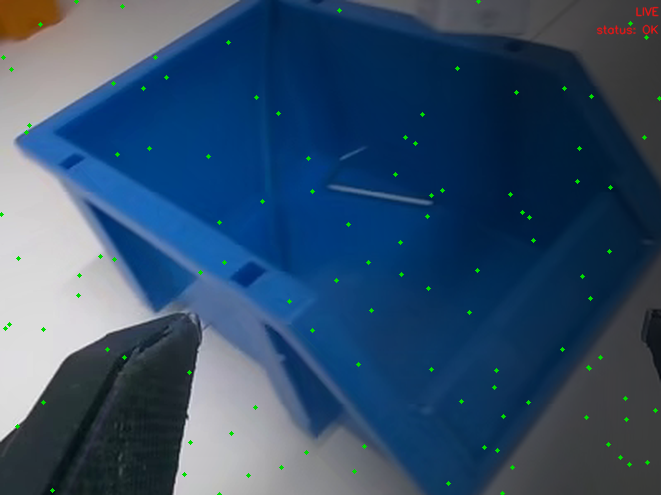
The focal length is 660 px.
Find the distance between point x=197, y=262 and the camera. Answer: about 17 cm
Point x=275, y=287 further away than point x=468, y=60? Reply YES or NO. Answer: NO
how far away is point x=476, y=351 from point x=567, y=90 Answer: about 9 cm
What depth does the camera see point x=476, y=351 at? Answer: about 17 cm
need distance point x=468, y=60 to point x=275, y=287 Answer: about 11 cm
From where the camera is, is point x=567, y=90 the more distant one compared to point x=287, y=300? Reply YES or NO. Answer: YES
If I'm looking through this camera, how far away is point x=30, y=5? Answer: about 53 cm
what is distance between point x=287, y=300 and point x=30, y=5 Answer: about 48 cm
